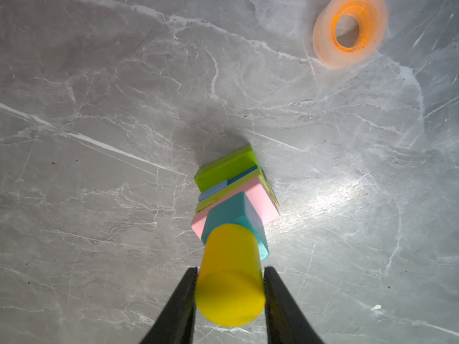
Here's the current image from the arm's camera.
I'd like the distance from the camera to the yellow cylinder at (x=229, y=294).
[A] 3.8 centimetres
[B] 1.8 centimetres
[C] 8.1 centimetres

[C]

